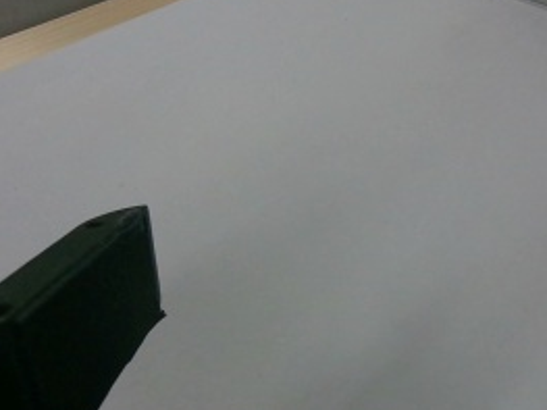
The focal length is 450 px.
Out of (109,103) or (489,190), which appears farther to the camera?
(109,103)

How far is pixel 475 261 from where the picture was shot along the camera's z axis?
0.19m

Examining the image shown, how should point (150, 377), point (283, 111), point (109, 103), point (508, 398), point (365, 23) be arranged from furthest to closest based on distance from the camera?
point (365, 23) > point (109, 103) > point (283, 111) > point (150, 377) > point (508, 398)

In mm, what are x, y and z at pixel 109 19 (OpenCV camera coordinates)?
(-134, -153, 389)

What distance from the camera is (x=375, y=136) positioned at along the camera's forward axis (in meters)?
0.25

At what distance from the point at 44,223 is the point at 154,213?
0.05 m

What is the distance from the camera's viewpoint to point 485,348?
0.541ft

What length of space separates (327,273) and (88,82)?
0.21m

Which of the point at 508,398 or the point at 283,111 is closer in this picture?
the point at 508,398

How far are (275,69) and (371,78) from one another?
63 millimetres

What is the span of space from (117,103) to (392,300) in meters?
0.20

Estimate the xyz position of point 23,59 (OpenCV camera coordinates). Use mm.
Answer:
(-168, -100, 330)

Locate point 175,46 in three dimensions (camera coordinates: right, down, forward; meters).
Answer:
(-0.067, -0.111, 0.325)

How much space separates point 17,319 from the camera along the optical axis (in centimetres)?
6.2

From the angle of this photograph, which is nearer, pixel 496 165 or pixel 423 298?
pixel 423 298

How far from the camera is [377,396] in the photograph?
6.33 inches

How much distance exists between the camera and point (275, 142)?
252 millimetres

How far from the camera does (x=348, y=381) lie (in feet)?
0.54

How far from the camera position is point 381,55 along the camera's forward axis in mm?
294

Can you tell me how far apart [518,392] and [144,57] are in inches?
11.56

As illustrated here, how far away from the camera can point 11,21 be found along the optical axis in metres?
1.73

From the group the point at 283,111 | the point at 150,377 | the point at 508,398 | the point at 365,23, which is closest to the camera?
the point at 508,398

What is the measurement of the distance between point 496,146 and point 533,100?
50 mm
